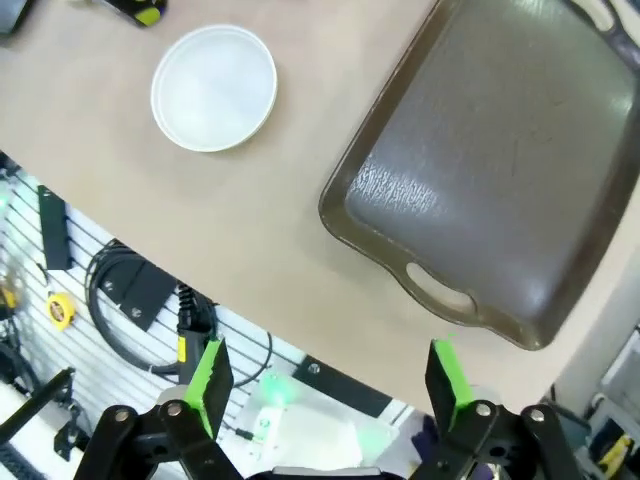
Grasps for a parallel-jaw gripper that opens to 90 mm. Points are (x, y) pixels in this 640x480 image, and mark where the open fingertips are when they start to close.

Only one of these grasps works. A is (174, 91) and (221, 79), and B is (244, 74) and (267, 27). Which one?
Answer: B

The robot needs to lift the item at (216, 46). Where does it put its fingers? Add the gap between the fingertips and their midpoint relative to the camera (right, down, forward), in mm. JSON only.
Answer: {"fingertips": [[241, 64], [264, 35]], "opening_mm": 34, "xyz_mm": [-65, -179, 290]}

